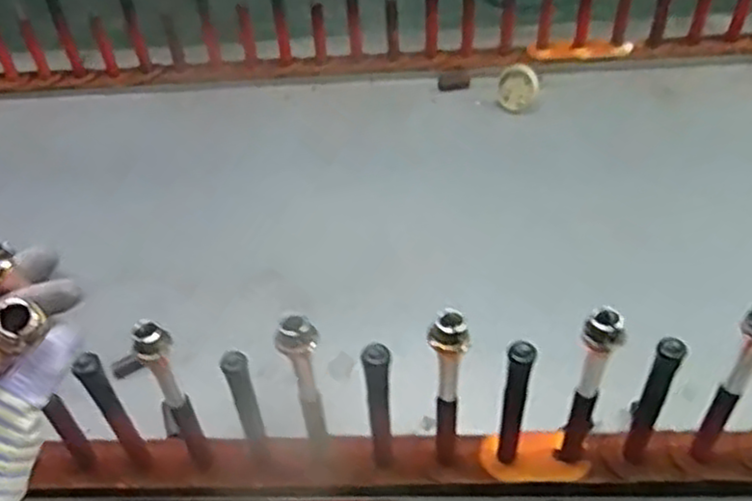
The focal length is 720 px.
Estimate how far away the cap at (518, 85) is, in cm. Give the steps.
Edges: (518, 63), (518, 113)
Physical size ≈ 6.9 cm
Size in pixels = 113 − 63 = 50 px
Distance from the camera = focal length × physical size / size in pixels = 720 × 6.9 / 50 = 99.4 cm
